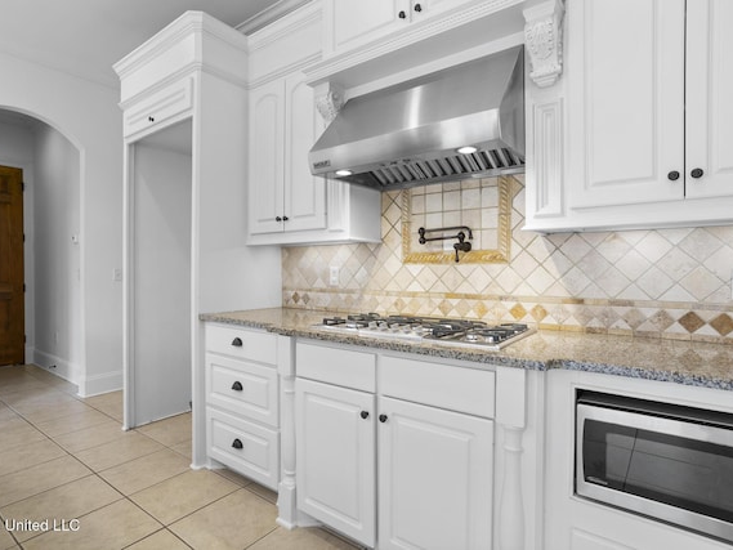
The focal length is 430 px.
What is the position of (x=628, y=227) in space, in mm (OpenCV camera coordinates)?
(995, -181, 1589)

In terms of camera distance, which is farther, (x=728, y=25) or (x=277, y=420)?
(x=277, y=420)

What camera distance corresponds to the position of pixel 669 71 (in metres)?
1.38

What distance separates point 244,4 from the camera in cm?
291

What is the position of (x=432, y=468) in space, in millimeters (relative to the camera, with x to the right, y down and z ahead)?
(236, 690, 1515)

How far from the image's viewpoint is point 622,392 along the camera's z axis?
123cm

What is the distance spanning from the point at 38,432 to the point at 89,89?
303 centimetres

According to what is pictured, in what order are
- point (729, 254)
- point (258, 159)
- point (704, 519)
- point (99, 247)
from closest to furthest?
point (704, 519), point (729, 254), point (258, 159), point (99, 247)

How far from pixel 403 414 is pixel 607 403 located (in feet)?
2.24

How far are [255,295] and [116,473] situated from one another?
1291mm

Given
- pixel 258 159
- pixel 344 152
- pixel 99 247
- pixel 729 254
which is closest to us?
pixel 729 254

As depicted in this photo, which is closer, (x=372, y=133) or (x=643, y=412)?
(x=643, y=412)

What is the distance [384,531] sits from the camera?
166 centimetres

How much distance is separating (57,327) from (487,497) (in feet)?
16.7

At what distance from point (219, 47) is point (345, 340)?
2.03 meters

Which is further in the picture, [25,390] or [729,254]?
[25,390]

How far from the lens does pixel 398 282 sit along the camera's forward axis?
2425mm

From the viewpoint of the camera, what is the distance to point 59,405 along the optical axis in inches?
147

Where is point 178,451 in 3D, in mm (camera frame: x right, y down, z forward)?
(-1217, 1145, 2801)

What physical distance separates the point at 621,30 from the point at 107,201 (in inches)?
171

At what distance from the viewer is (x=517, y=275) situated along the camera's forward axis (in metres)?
2.01

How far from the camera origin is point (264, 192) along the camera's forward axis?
8.77 feet

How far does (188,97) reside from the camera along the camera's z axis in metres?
2.60
